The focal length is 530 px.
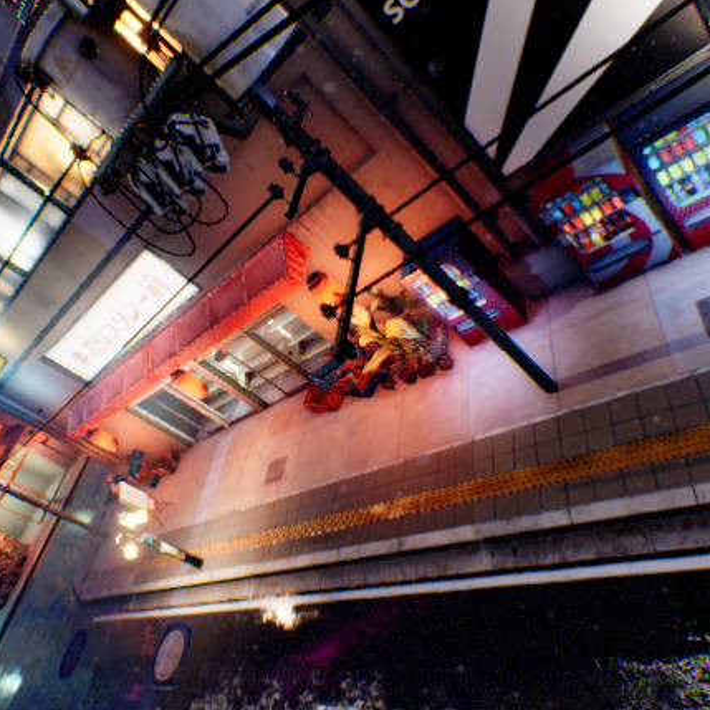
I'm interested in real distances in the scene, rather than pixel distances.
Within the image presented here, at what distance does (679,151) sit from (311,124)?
4997mm

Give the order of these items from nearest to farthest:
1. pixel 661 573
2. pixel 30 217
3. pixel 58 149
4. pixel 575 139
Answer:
pixel 661 573, pixel 575 139, pixel 58 149, pixel 30 217

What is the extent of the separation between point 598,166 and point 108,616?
53.4ft

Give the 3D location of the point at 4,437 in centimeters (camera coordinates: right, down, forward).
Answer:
(-1760, 415, 2435)

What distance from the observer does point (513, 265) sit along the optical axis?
9291mm

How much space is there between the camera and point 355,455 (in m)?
10.8

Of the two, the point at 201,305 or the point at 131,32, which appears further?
the point at 201,305

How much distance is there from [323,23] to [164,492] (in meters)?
14.0

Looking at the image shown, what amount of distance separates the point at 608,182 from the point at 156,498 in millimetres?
14971

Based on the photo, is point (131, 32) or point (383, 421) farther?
point (383, 421)

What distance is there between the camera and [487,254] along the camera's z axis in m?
9.55

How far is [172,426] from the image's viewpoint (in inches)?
647

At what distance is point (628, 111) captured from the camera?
7.59 m

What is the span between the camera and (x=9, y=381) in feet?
49.7

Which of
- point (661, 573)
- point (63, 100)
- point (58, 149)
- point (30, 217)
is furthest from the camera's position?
point (30, 217)

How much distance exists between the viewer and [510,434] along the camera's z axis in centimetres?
852

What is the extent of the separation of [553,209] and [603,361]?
230 cm

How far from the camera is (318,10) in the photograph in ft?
23.1

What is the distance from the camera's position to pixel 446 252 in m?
8.72

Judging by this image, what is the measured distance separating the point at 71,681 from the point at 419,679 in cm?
1215

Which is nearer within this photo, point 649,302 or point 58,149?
point 649,302

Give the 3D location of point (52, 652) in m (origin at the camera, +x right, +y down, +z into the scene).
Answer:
(-9.92, 9.75, 15.95)

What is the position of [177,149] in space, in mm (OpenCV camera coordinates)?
(-1456, -1668, 4187)
